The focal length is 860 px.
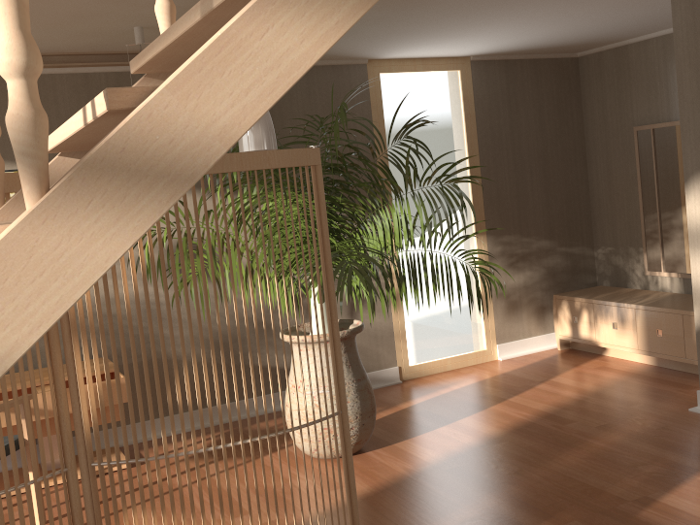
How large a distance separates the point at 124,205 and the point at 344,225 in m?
3.86

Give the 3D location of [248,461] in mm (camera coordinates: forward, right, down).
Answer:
(5004, -580, 1138)

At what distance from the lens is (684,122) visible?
4.74 metres

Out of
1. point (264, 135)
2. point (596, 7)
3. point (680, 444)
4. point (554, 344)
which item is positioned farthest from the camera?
point (554, 344)

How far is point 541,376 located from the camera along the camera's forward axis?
20.2ft

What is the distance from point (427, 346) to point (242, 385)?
1477 mm

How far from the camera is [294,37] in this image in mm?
1217

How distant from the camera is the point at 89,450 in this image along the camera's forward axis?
2327mm

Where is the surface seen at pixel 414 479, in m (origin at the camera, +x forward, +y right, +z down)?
(4.38, 0.33, 1.10)

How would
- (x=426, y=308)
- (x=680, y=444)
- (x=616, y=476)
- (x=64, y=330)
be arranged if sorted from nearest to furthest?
(x=64, y=330)
(x=616, y=476)
(x=680, y=444)
(x=426, y=308)

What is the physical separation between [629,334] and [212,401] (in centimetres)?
298

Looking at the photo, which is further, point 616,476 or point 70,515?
point 616,476

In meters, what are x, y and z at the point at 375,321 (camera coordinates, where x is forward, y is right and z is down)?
(6.37, 0.19, 0.44)

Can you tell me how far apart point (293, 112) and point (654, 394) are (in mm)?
3069

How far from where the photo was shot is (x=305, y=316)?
6.14m

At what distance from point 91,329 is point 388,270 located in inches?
102

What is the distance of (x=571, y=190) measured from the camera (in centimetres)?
707

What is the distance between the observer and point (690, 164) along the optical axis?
4747 mm

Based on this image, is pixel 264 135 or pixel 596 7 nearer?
pixel 264 135

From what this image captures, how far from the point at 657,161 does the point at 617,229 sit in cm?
73

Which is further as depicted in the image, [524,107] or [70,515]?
[524,107]

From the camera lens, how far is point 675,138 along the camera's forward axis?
6189 mm

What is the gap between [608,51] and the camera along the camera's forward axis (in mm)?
6717
